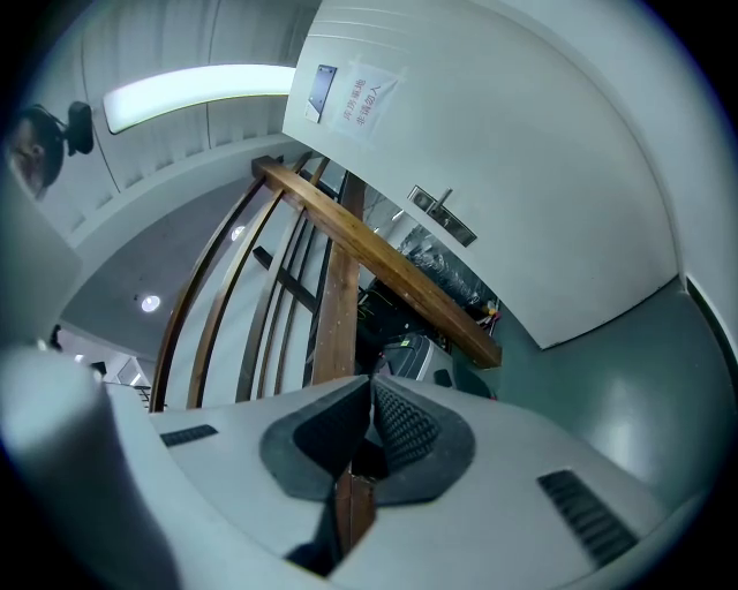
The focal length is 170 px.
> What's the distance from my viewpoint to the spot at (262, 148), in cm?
The depth is 103cm.
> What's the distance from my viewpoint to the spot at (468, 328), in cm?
The depth is 105cm.
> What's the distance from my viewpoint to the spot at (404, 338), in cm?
The depth is 96cm.
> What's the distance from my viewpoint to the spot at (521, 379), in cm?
The depth is 83cm.
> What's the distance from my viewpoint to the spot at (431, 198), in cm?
The depth is 68cm.
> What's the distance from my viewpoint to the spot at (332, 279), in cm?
The depth is 102cm.
